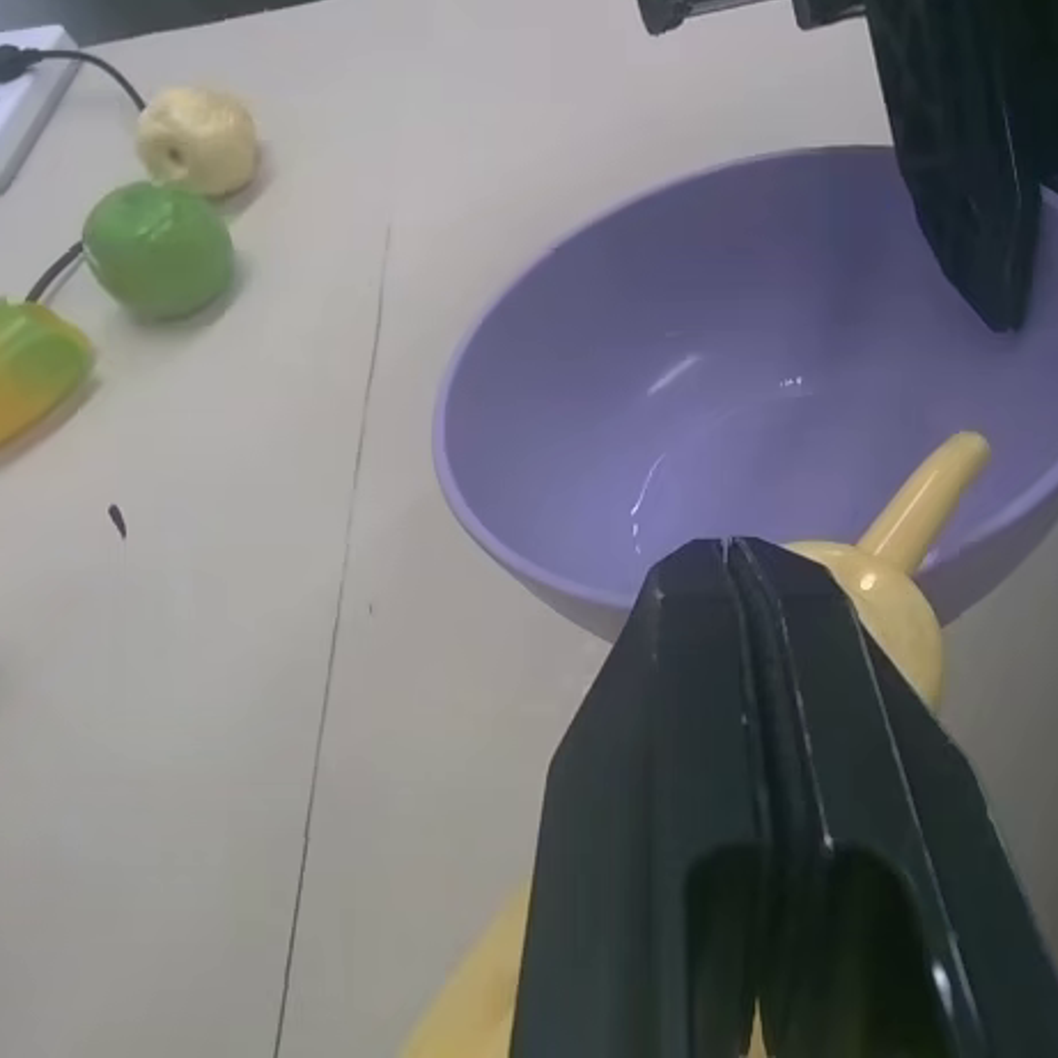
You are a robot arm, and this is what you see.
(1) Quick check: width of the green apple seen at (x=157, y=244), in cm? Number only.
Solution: 6.7
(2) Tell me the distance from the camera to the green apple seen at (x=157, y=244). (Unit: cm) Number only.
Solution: 45.5
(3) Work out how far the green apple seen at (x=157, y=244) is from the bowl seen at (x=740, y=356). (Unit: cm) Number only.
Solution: 35.9
